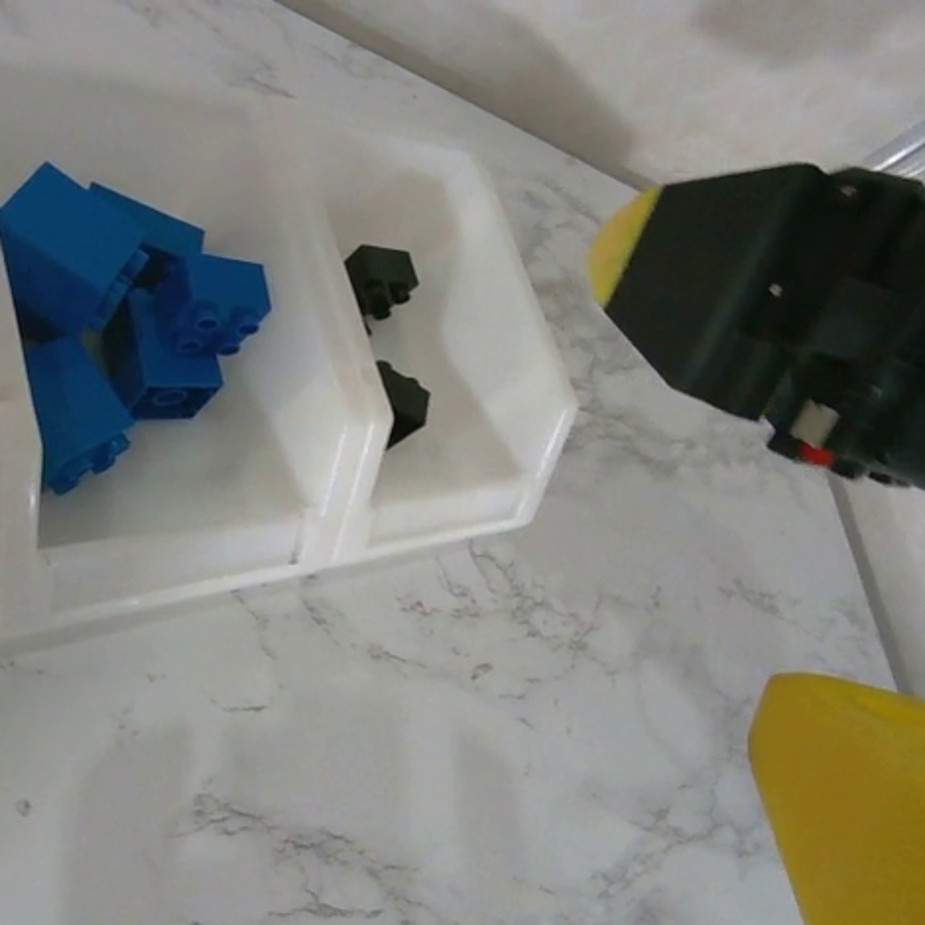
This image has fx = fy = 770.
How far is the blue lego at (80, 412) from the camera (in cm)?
27.0
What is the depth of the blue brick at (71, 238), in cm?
25.3
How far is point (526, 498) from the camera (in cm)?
35.5
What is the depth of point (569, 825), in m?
0.35
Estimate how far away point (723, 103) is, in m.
0.58
